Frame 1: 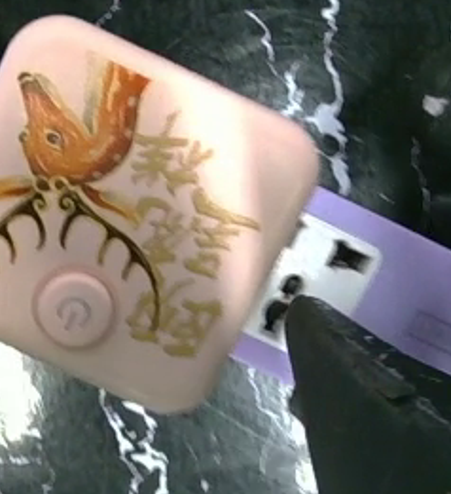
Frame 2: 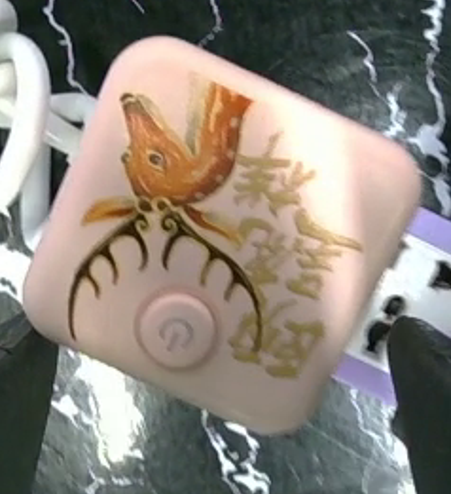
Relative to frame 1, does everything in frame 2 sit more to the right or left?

Right

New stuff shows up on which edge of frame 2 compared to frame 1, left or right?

Left

